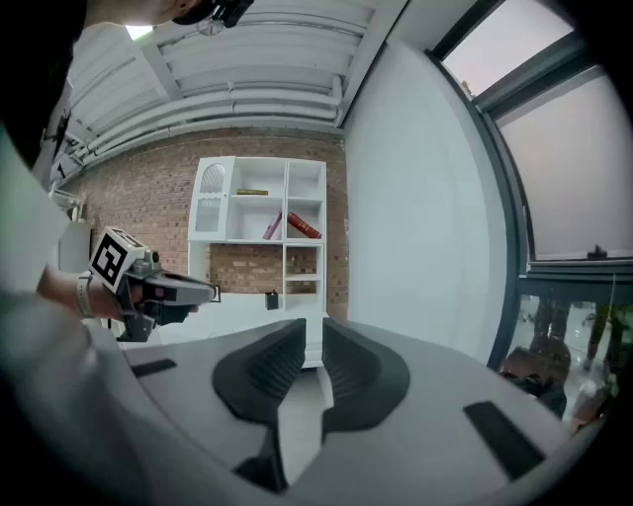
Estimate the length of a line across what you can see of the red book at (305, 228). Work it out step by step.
Physical span ≈ 27.0 cm
Edges: (287, 215), (318, 238)
Apparent span = sqrt((318 - 287)^2 + (238 - 215)^2) = 39 px
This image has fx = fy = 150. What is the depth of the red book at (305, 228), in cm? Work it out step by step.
Distance = focal length * physical span / apparent span = 150 * 27.0 / 39 = 103.8 cm
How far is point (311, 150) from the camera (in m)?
1.384
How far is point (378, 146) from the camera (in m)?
0.872
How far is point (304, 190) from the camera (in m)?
1.290
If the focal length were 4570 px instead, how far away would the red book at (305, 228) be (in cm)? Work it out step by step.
Distance = focal length * physical span / apparent span = 4570 * 27.0 / 39 = 3163.8 cm
